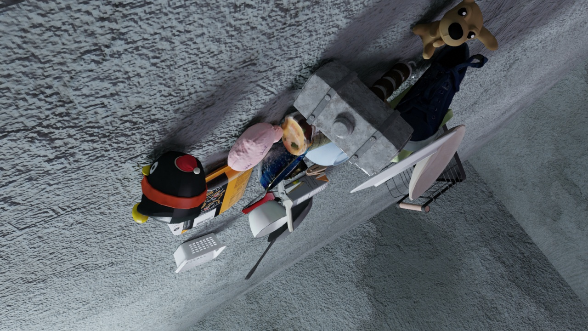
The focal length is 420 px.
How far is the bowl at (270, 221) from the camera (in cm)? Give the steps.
Edges: (250, 228), (285, 208)
Real size ≈ 11.2 cm
Size in the image = √((285 - 250)² + (228 - 208)²) = 40 px
Depth = focal length × real size / size in the image = 420 × 11.2 / 40 = 117.6 cm
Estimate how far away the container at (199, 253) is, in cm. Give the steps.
Edges: (176, 264), (224, 244)
Real size ≈ 13.6 cm
Size in the image = √((224 - 176)² + (264 - 244)²) = 52 px
Depth = focal length × real size / size in the image = 420 × 13.6 / 52 = 109.8 cm
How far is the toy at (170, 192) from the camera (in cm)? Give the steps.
Edges: (141, 187), (207, 187)
Real size ≈ 9.9 cm
Size in the image = 207 - 141 = 66 px
Depth = focal length × real size / size in the image = 420 × 9.9 / 66 = 63.0 cm
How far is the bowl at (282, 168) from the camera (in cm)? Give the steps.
Edges: (262, 187), (306, 153)
Real size ≈ 10.7 cm
Size in the image = √((306 - 262)² + (187 - 153)²) = 56 px
Depth = focal length × real size / size in the image = 420 × 10.7 / 56 = 80.2 cm
